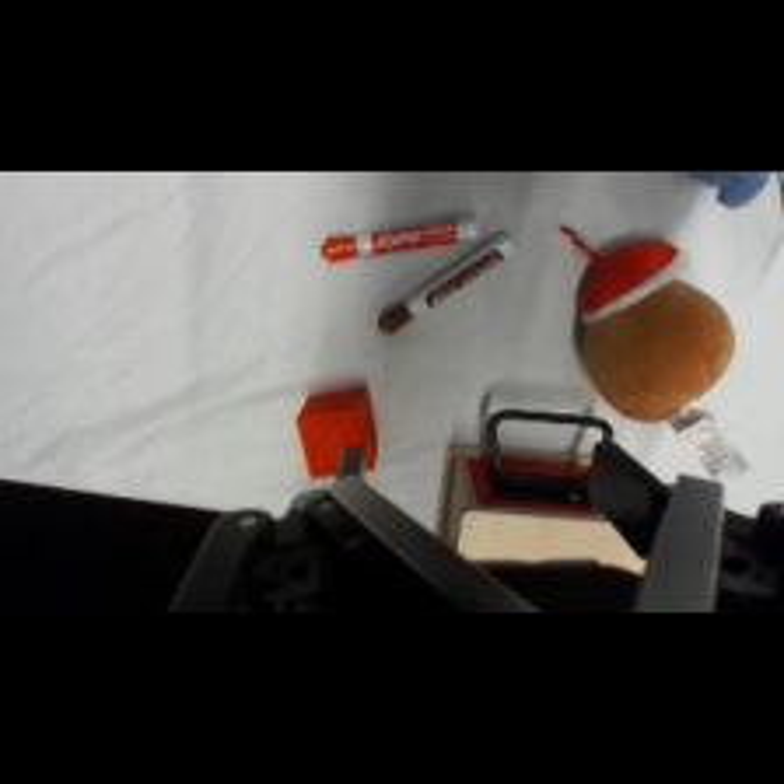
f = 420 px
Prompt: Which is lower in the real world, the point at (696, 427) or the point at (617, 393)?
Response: It's the point at (617, 393).

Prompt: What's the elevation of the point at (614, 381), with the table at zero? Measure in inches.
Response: It's 2.2 inches up.

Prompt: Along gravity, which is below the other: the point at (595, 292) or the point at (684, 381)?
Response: The point at (595, 292) is lower.

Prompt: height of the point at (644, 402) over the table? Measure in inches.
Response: Its height is 2.7 inches.

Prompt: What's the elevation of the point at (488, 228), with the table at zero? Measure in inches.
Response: It's 0.0 inches up.

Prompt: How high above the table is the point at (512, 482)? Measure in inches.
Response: It's 2.3 inches up.

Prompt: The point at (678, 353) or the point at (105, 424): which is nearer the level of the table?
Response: The point at (105, 424) is lower.

